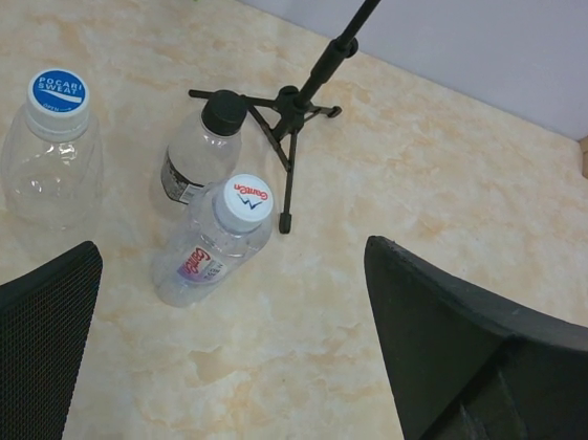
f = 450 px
**Tap the white cap at pixel [58, 112] on its right side, camera view. Does the white cap at pixel [58, 112] end up farther or closer, relative to the bottle at pixel [224, 231]?**
farther

**Compared with the white cap at pixel [58, 112], which side edge of the frame is the bottle at pixel [224, 231] farther from, left or right?**
left

**Treated as a south-up map, would the white cap at pixel [58, 112] lie to the south of the bottle at pixel [224, 231]?**
yes

